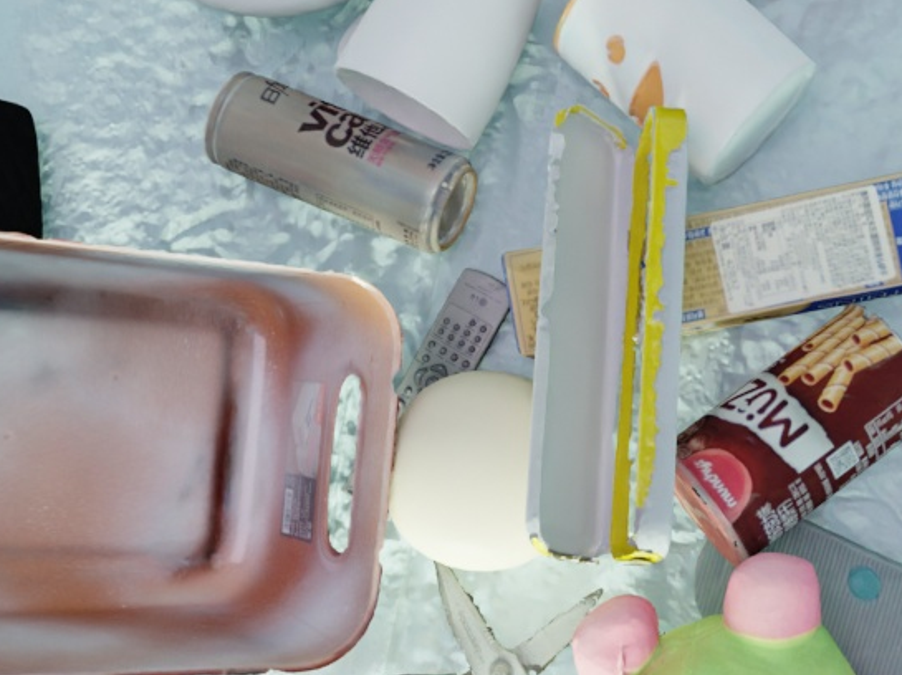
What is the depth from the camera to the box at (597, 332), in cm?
68.7
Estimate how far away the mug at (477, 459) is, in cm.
72.9
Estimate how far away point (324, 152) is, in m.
0.762
